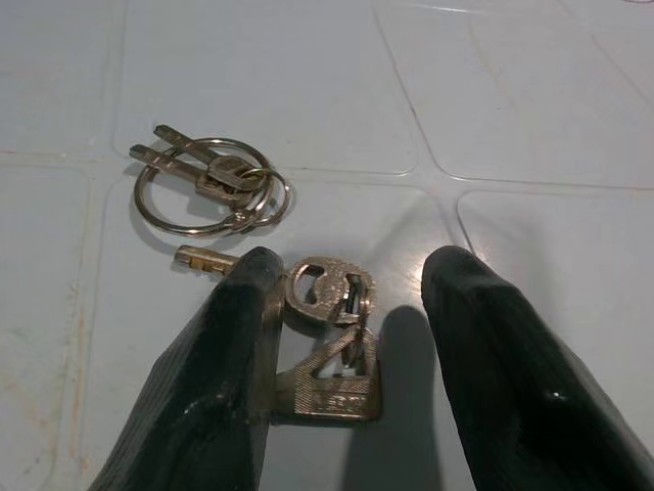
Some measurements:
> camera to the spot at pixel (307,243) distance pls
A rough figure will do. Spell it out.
Twelve centimetres.
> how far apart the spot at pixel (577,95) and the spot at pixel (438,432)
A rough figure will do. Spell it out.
Seventeen centimetres.
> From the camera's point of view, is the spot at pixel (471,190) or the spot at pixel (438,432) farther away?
The spot at pixel (471,190).
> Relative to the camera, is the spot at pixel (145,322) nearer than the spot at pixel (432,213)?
Yes.
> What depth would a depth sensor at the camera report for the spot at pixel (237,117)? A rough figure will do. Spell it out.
Fifteen centimetres.
